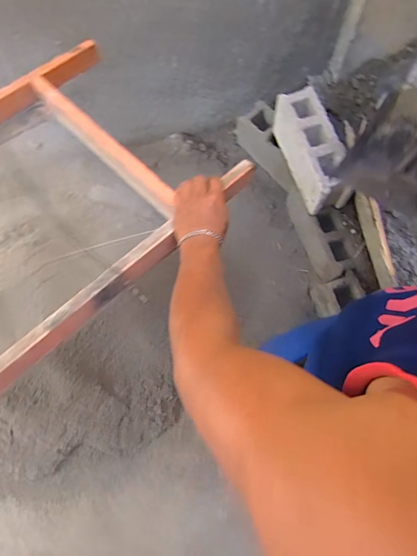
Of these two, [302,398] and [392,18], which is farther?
[392,18]

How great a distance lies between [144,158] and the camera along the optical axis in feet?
5.396

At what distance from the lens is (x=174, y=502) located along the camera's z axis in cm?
128.9

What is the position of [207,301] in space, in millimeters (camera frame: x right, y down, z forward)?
(-1, 25, 398)

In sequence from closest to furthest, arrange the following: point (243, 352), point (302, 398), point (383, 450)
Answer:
point (383, 450) → point (302, 398) → point (243, 352)

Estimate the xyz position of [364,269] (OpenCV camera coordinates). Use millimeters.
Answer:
(551, -31, 1288)

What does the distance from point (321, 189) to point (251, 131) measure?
1.731 feet

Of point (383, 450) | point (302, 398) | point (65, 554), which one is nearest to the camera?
point (383, 450)

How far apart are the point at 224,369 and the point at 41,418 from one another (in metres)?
1.072

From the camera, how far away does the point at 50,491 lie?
125.2 cm

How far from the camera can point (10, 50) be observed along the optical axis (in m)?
1.093

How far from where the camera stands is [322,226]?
1.319m

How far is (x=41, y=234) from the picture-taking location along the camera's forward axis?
1.315 meters

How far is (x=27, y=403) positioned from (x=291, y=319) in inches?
37.57

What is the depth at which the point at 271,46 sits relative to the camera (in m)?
1.339

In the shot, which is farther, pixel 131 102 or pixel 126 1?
pixel 131 102

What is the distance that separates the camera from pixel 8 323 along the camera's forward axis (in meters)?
1.009

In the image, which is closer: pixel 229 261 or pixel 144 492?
pixel 144 492

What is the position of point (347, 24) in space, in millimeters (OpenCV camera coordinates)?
(494, -899, 1296)

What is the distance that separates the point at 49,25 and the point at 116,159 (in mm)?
730

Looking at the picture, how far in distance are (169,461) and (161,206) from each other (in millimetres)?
1049

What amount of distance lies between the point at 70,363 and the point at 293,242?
37.22 inches

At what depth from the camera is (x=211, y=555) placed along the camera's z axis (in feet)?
4.066
